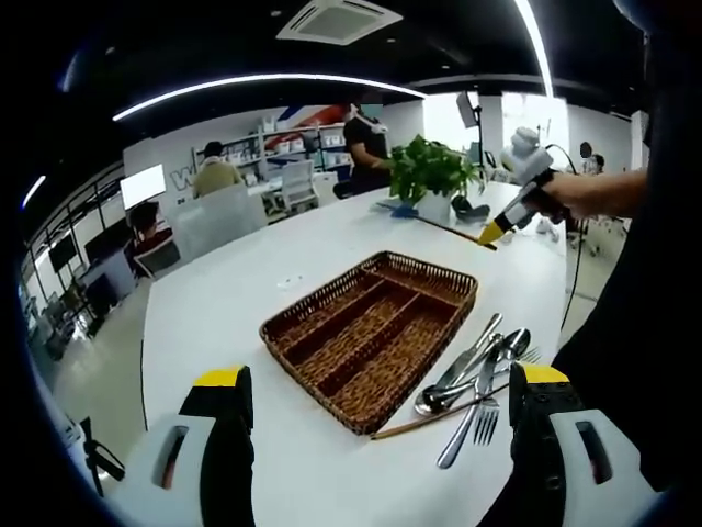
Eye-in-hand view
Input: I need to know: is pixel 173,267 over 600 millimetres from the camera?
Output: yep
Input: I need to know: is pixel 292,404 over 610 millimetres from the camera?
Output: nope
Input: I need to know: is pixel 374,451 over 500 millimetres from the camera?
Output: nope
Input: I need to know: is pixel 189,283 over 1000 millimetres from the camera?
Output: nope
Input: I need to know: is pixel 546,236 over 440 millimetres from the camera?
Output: yep
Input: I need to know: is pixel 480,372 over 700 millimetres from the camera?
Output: nope
